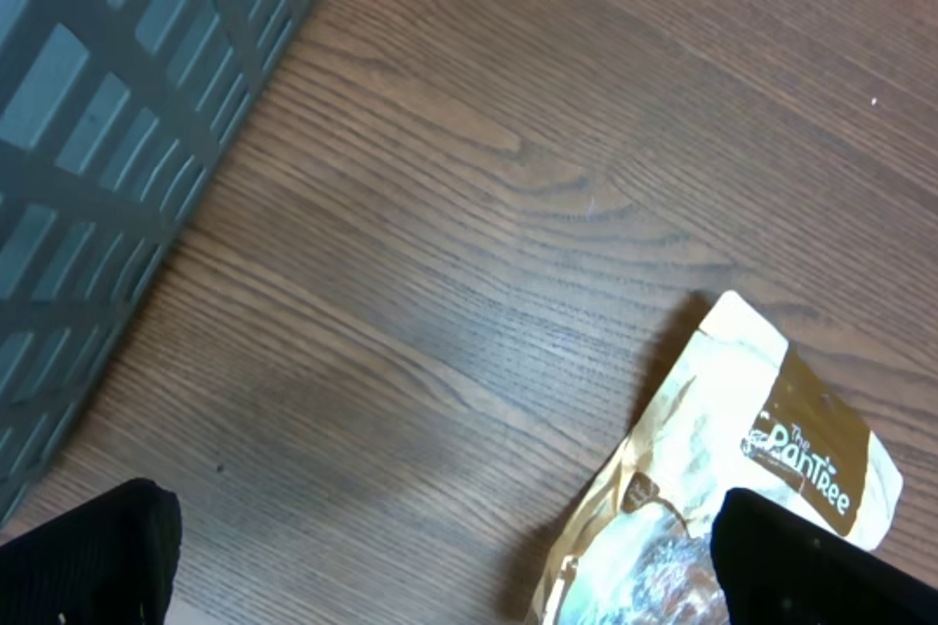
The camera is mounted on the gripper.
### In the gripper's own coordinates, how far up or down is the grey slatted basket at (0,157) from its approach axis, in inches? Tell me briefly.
Move the gripper 2 in up.

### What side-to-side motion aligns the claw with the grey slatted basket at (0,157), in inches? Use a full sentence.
Centering the tool tip on the grey slatted basket at (0,157) calls for a sideways translation of 4 in left.

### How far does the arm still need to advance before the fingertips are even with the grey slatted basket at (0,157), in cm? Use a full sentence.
The grey slatted basket at (0,157) lies ahead of the gripper tips, along the gripper axis, by 5 cm.

